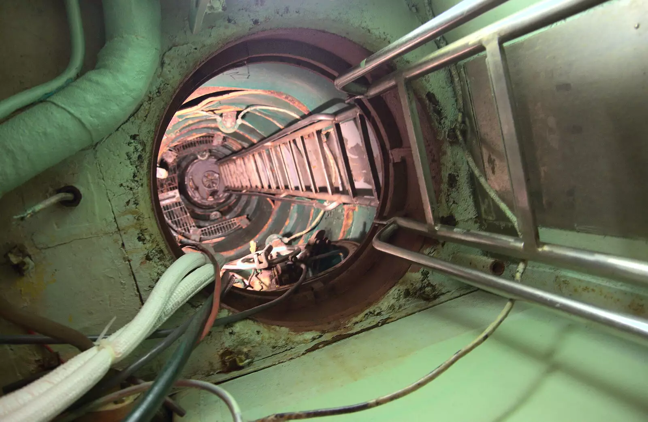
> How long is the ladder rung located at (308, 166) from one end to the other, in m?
It comes to about 0.300 m.
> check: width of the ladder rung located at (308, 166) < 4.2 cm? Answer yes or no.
yes
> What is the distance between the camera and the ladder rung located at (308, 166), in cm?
Estimated at 222.6 cm.
